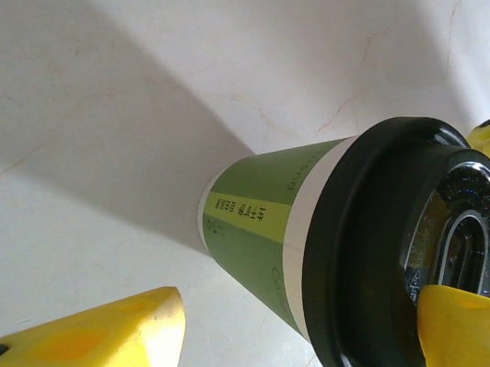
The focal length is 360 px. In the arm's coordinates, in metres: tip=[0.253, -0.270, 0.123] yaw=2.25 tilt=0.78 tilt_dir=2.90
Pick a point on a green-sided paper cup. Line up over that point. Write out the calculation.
Green-sided paper cup: pixel (334, 230)
Going straight down, the gripper lands at: (299, 305)
Error right in the picture ≈ 0.006 m
Error up in the picture ≈ 0.019 m
Picture right, in the arm's axes = (cos(yaw), sin(yaw)) = (cos(2.25), sin(2.25)) = (-0.628, 0.778)
Picture up, in the arm's axes = (-sin(yaw), cos(yaw)) = (-0.778, -0.628)
Move = error right × picture right + error up × picture up = 0.006 × (-0.628, 0.778) + 0.019 × (-0.778, -0.628) = (-0.019, -0.007) m
New position = tip + move = (0.253, -0.270) + (-0.019, -0.007) = (0.234, -0.277) m
Length of the move = √((-0.019)² + (-0.007)²) = 0.02025 m
Lined up already (within 0.02 m)? 0.02025 ≥ 0.02, so no
